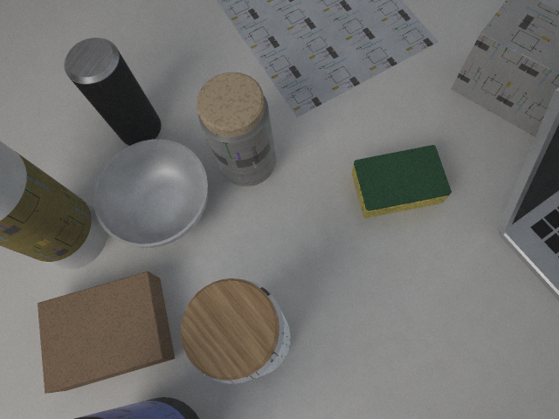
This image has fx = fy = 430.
sensor-to-pixel [270, 354] distance (m): 0.287
straight-line distance the sponge near [400, 181] to the jar near [238, 127] (m): 0.187
lens-to-can near [112, 90] distance (m): 0.415
the bowl near [151, 193] / the can near [112, 90] distance (m): 0.126
true distance pixel [270, 354] to pixel [548, 37] (m): 0.407
the sponge near [400, 181] range from camera (m): 0.452
